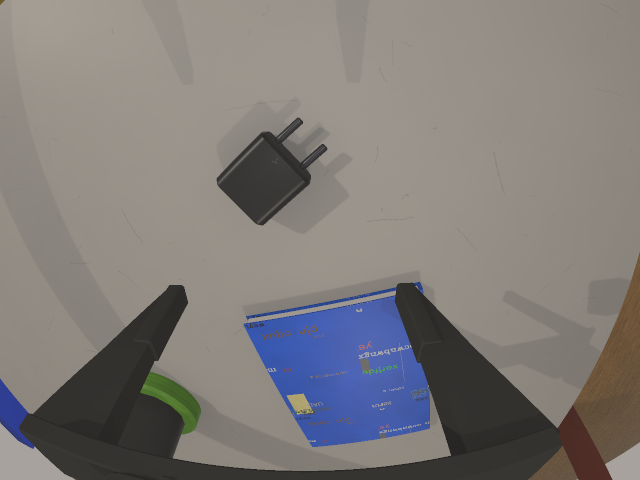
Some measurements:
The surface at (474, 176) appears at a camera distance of 6.8 inches.
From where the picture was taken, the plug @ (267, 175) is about 6.2 inches away.
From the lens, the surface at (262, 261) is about 7.9 inches away.
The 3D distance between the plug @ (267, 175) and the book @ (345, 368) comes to 6.2 inches.
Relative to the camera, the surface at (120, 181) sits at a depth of 7.0 inches.
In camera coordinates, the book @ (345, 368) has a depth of 8.9 inches.
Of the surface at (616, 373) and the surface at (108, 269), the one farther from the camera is the surface at (616, 373).
